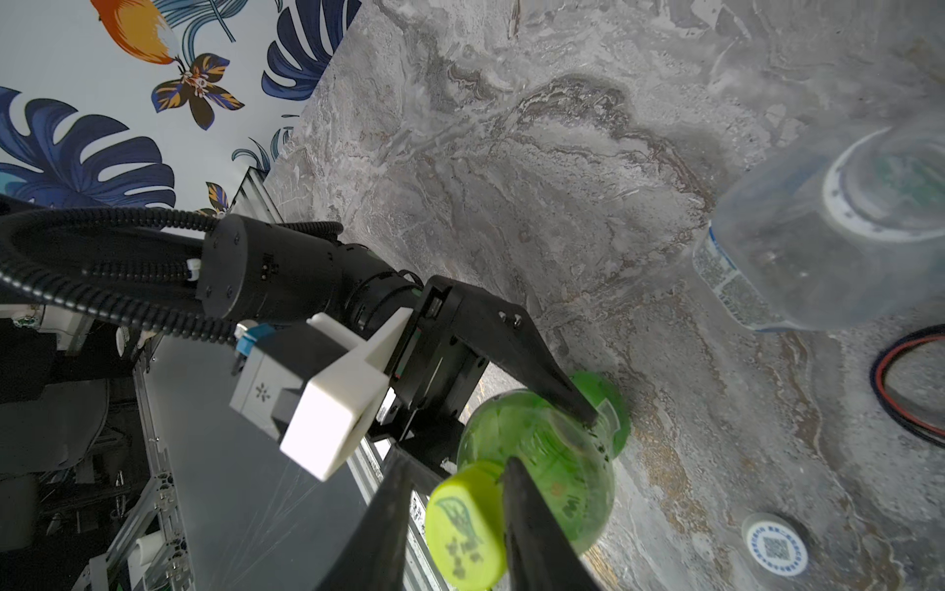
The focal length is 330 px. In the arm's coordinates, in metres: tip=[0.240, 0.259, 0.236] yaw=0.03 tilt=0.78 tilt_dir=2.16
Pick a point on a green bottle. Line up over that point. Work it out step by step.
Green bottle: pixel (517, 425)
Where the gripper would land: (476, 467)
Offset right in the image ≈ 0.001 m
Offset up in the image ≈ 0.005 m
Image right, in the arm's axes = (cos(yaw), sin(yaw)) = (cos(0.03), sin(0.03)) = (1.000, 0.030)
Image up, in the arm's axes = (-sin(yaw), cos(yaw)) = (-0.030, 1.000)
Move = offset right × image right + offset up × image up = 0.001 × (1.000, 0.030) + 0.005 × (-0.030, 1.000) = (0.001, 0.005) m
Goal = tip + move = (0.240, 0.259) + (0.001, 0.005) = (0.241, 0.264) m
Length of the move = √(0.001² + 0.005²) = 0.005 m
Lined up to begin with (within 0.02 m)? 0.005 < 0.02, so yes
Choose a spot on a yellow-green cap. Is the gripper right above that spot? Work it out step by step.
Yellow-green cap: pixel (464, 526)
Where the gripper would land: (476, 467)
Offset right in the image ≈ -0.001 m
Offset up in the image ≈ -0.015 m
Image right, in the arm's axes = (cos(yaw), sin(yaw)) = (cos(0.03), sin(0.03)) = (1.000, 0.030)
Image up, in the arm's axes = (-sin(yaw), cos(yaw)) = (-0.030, 1.000)
Move = offset right × image right + offset up × image up = -0.001 × (1.000, 0.030) + (-0.015) × (-0.030, 1.000) = (-0.001, -0.015) m
Goal = tip + move = (0.240, 0.259) + (-0.001, -0.015) = (0.239, 0.244) m
Length of the move = √((-0.001)² + (-0.015)²) = 0.015 m
Lined up (within 0.02 m)? 0.015 < 0.02, so yes
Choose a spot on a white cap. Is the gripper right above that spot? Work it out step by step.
White cap: pixel (775, 544)
Where the gripper would land: (476, 467)
Offset right in the image ≈ 0.119 m
Offset up in the image ≈ -0.079 m
Image right, in the arm's axes = (cos(yaw), sin(yaw)) = (cos(0.03), sin(0.03)) = (1.000, 0.030)
Image up, in the arm's axes = (-sin(yaw), cos(yaw)) = (-0.030, 1.000)
Move = offset right × image right + offset up × image up = 0.119 × (1.000, 0.030) + (-0.079) × (-0.030, 1.000) = (0.121, -0.075) m
Goal = tip + move = (0.240, 0.259) + (0.121, -0.075) = (0.361, 0.184) m
Length of the move = √(0.121² + (-0.075)²) = 0.142 m
Lined up (within 0.02 m)? 0.142 ≥ 0.02, so no
